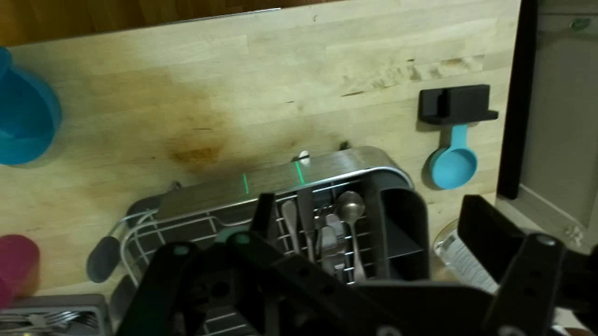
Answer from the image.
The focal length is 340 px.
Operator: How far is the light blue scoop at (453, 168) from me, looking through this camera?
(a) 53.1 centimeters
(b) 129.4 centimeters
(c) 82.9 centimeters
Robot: (a)
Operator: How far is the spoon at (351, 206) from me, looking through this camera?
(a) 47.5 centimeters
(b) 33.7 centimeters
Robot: (a)
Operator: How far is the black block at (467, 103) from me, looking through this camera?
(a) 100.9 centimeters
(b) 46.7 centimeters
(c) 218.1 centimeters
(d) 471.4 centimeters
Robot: (b)
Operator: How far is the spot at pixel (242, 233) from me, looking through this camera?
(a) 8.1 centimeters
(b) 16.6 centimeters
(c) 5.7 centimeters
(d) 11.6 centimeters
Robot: (d)
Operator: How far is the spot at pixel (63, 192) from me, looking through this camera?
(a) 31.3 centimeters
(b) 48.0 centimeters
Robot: (b)
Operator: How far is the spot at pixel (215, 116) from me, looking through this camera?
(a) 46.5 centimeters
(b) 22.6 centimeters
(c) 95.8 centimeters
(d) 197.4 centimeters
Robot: (a)
